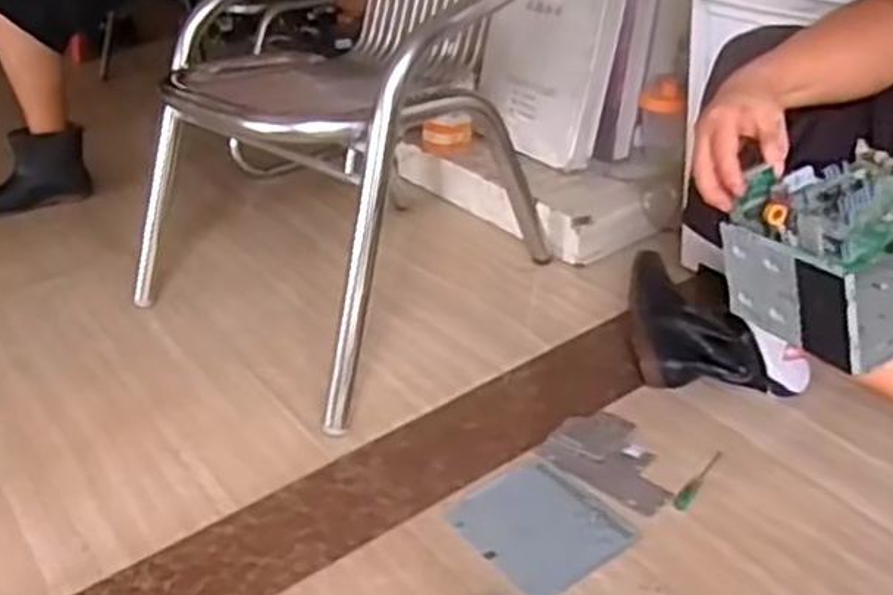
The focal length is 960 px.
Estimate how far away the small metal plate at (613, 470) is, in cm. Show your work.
Edges: (551, 434), (672, 501)
Real size ≈ 17.2 cm
Size in pixels = √((672 − 551)² + (501 − 434)²) = 138 px
Distance = focal length × real size / size in pixels = 960 × 17.2 / 138 = 119.7 cm
